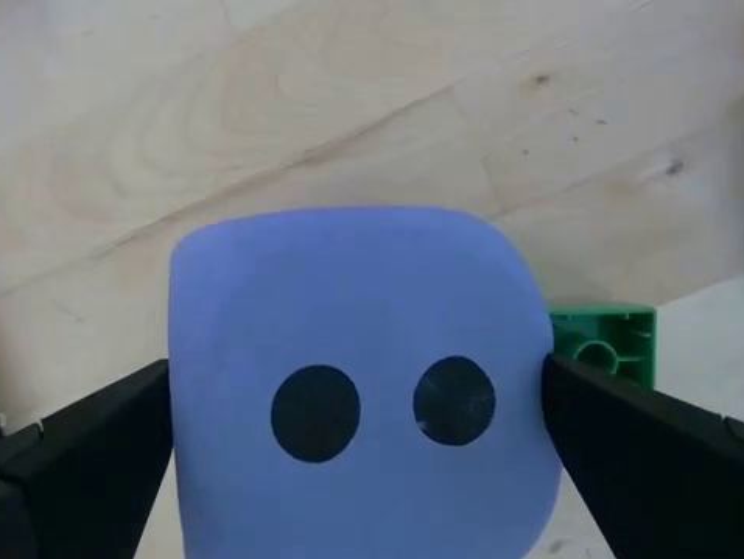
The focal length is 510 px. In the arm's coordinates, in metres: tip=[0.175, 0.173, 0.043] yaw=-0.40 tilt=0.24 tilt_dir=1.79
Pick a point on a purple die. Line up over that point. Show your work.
Purple die: pixel (360, 382)
Where the gripper would land: (355, 373)
Gap right in the picture ≈ 0.001 m
Gap up in the picture ≈ 0.003 m
Picture right, in the arm's axes = (cos(yaw), sin(yaw)) = (cos(-0.40), sin(-0.40)) = (0.921, -0.389)
Picture up, in the arm's axes = (-sin(yaw), cos(yaw)) = (0.389, 0.921)
Move = gap right × picture right + gap up × picture up = 0.001 × (0.921, -0.389) + 0.003 × (0.389, 0.921) = (0.002, 0.002) m
New position = tip + move = (0.175, 0.173) + (0.002, 0.002) = (0.177, 0.175) m
Distance to move = √(0.002² + 0.002²) = 0.003 m
Already lined up (within 0.02 m)? 0.003 < 0.02, so yes
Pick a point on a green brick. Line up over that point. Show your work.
Green brick: pixel (604, 346)
Where the gripper would land: (355, 373)
Gap right in the picture ≈ 0.061 m
Gap up in the picture ≈ 0.002 m
Picture right, in the arm's axes = (cos(yaw), sin(yaw)) = (cos(-0.40), sin(-0.40)) = (0.921, -0.389)
Picture up, in the arm's axes = (-sin(yaw), cos(yaw)) = (0.389, 0.921)
Move = gap right × picture right + gap up × picture up = 0.061 × (0.921, -0.389) + 0.002 × (0.389, 0.921) = (0.057, -0.022) m
New position = tip + move = (0.175, 0.173) + (0.057, -0.022) = (0.232, 0.151) m
Distance to move = √(0.057² + (-0.022)²) = 0.061 m
Already lined up (within 0.02 m)? 0.061 ≥ 0.02, so no
